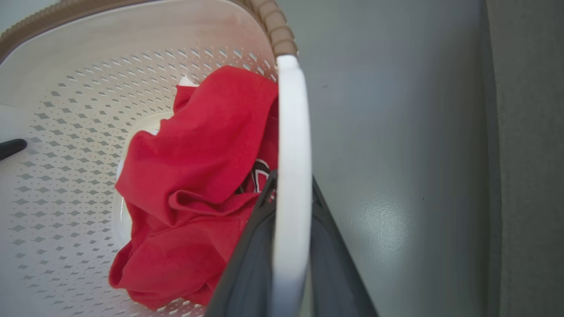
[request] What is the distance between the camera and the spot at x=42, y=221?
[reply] ~199 millimetres
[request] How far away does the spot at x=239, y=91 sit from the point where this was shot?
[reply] ~154 millimetres
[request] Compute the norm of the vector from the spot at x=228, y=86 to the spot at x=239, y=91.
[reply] ~10 millimetres
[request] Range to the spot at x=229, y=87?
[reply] ~156 millimetres
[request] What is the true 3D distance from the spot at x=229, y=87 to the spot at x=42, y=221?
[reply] ~233 millimetres
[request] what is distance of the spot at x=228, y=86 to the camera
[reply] ~157 millimetres
